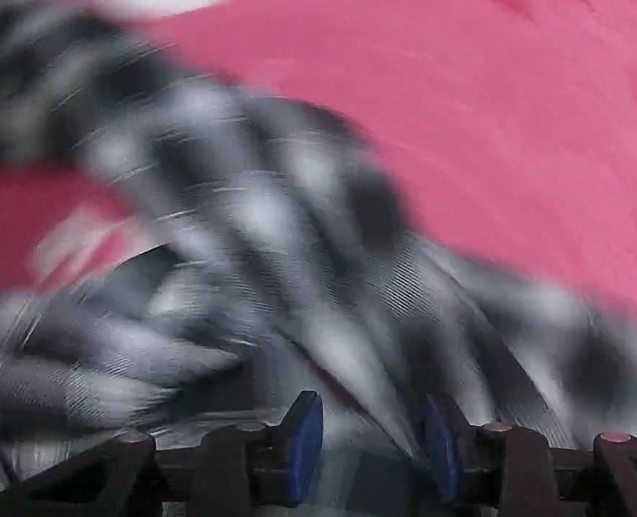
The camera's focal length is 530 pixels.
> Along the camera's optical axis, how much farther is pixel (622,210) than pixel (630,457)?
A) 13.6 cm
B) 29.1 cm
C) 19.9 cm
C)
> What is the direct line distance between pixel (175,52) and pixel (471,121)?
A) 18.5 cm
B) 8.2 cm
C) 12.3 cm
A)
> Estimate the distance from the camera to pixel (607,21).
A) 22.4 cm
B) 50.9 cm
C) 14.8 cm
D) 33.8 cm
D)
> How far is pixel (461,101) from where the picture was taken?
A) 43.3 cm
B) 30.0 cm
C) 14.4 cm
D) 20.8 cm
B)
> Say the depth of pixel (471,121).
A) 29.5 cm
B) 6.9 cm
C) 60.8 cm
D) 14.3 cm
A)
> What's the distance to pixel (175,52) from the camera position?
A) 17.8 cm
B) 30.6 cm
B)
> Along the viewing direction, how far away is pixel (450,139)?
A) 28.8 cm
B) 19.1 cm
A)
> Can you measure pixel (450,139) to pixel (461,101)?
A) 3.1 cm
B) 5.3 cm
A)
